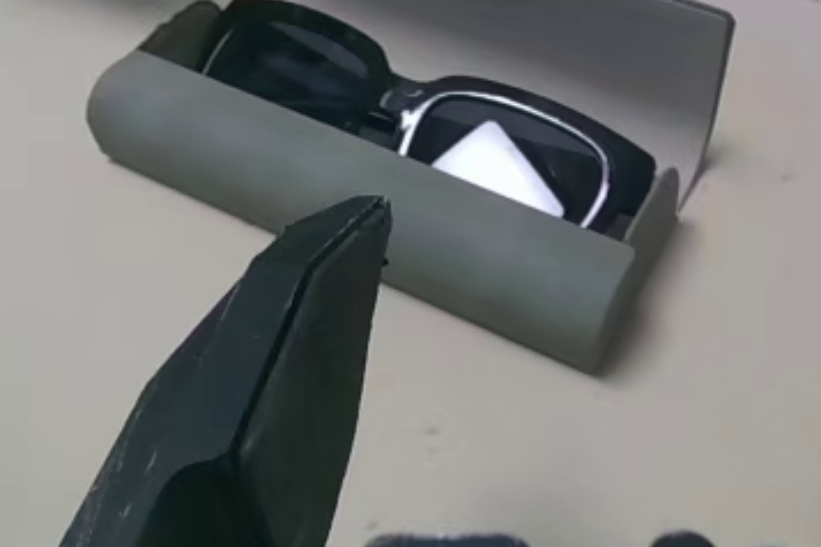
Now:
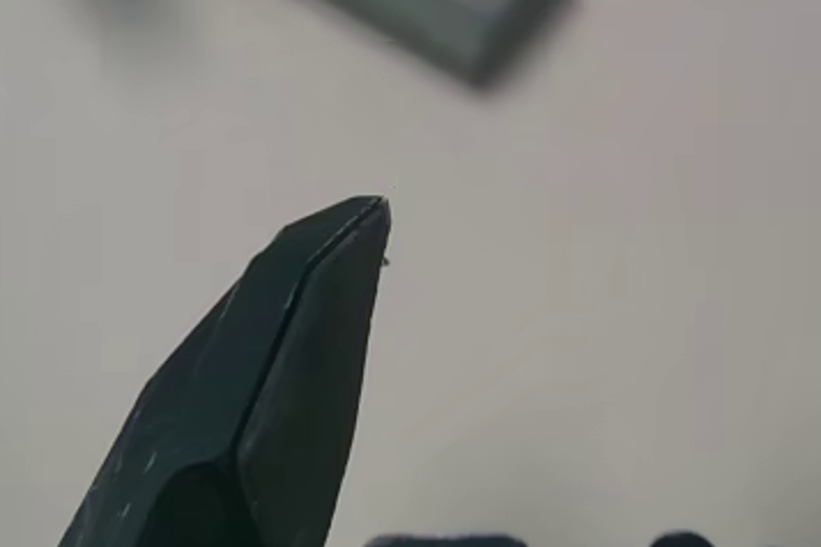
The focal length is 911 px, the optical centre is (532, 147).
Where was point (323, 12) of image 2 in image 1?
[385, 291]
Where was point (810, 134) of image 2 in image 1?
out of view
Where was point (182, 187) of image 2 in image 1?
out of view
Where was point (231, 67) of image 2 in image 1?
hidden
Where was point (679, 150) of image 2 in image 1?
out of view
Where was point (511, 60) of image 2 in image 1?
[632, 324]
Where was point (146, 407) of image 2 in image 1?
on the gripper
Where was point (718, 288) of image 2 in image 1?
out of view
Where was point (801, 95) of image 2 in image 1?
out of view
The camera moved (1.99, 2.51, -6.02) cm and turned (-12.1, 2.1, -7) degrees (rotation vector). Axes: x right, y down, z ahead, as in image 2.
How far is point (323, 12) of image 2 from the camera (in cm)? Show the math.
Same point in image 1: (385, 291)
Lens distortion: small
Without the rotation = (385, 291) rotated by (12.1, -2.1, 7) degrees = (347, 77)
Shift in y = 77 - 12 = 65 px
Pixels from centre = 77 - 147 = -70 px
Depth = (focal length * move down - pixels from centre * move ahead) / shift = (911 * 2.51 - (-70) * (-6.02)) / 65 = (2286.61 - 421.4) / 65 = 1865.21 / 65 = 28.7 cm
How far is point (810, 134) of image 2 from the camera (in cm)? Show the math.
Same point in image 1: out of view, so can't triangulate
Depth by eye: about 28.8 cm
